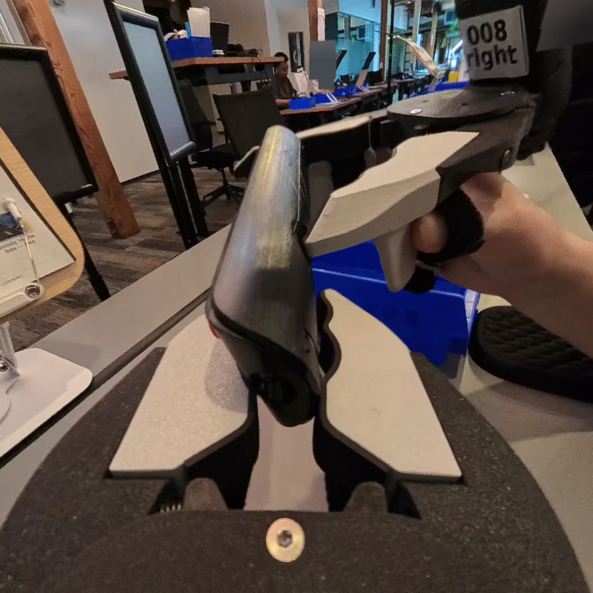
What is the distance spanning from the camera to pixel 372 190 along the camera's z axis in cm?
11.8

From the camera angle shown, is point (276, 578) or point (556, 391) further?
point (556, 391)

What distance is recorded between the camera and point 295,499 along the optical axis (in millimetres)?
251

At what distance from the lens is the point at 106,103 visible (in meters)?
4.423

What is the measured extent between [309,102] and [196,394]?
4.650 metres

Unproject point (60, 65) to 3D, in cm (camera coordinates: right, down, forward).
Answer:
(-163.6, -158.4, 228.8)

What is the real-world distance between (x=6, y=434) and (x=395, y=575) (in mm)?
440

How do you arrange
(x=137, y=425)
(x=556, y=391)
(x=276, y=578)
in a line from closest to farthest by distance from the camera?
(x=276, y=578), (x=137, y=425), (x=556, y=391)

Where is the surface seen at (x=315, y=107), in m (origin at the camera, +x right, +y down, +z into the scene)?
(0.217, -2.178, 3.904)

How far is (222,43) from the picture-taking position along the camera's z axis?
2450mm

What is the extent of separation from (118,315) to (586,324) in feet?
1.870

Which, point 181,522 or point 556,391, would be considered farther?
point 556,391

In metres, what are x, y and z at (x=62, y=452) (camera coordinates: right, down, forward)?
(-0.047, 0.032, 0.062)

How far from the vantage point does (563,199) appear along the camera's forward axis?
2.755 ft

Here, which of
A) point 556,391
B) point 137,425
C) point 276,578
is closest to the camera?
point 276,578

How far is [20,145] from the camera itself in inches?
27.51

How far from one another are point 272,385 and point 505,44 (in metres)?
0.199

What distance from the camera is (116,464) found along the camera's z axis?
60mm

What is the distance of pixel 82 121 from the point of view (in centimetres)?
246.6

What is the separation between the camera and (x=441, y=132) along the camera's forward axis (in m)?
0.151

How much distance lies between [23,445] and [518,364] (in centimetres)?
51.8

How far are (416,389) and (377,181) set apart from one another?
0.077 meters
